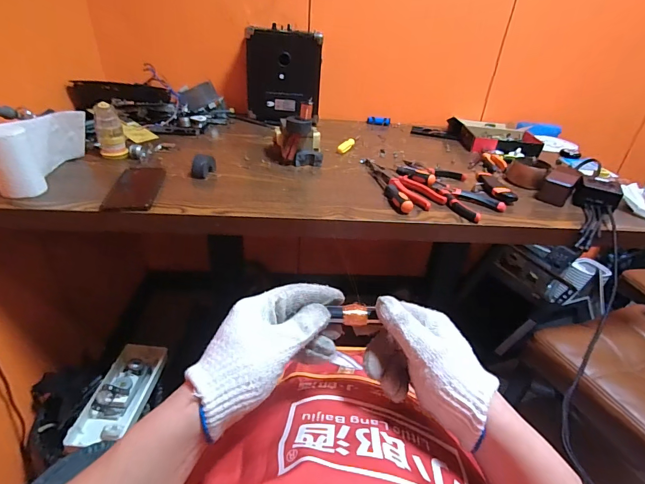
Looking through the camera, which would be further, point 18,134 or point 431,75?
point 431,75

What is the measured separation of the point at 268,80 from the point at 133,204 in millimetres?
575

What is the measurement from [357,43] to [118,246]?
953mm

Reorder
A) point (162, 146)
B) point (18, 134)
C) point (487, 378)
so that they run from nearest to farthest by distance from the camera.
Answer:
point (487, 378)
point (18, 134)
point (162, 146)

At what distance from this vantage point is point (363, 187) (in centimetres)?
74.5

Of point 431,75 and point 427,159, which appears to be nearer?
point 427,159

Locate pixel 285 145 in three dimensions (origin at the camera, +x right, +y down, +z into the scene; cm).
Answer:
(-8.0, -21.1, 79.7)

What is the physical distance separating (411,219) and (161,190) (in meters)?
0.45

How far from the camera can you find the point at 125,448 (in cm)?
28.3

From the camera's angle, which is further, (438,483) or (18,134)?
(18,134)

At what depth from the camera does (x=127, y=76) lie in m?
1.06

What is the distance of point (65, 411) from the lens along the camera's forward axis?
80.5cm

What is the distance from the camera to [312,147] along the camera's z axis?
82.3 centimetres

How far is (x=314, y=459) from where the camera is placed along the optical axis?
0.909 feet

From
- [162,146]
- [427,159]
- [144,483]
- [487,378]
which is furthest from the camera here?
[427,159]

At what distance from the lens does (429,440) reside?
1.138ft

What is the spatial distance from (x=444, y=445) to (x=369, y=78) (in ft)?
3.70

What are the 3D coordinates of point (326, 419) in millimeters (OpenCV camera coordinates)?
(5, 170, 348)

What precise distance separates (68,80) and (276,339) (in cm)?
89.6

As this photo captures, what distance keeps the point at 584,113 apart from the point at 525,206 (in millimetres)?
992

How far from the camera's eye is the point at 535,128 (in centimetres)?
119.7

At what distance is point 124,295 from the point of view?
44.84 inches

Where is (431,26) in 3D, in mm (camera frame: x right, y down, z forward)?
(330, -650, 1083)
